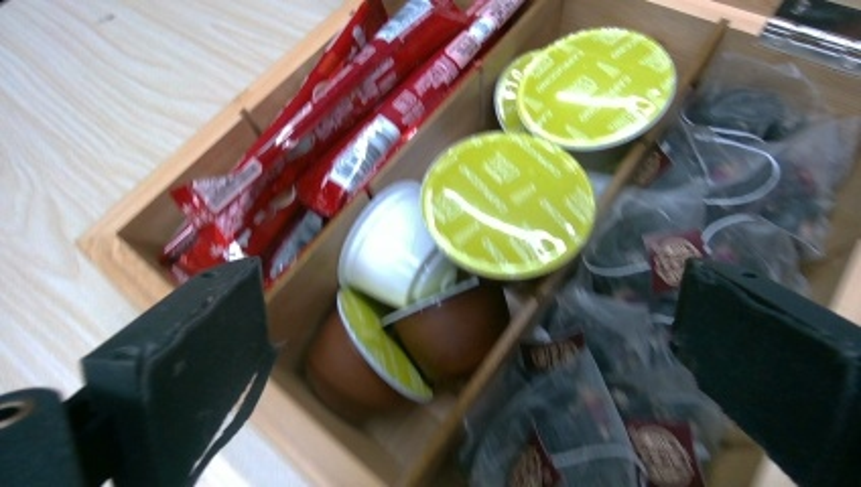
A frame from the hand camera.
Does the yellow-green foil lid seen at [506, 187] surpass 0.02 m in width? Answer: yes
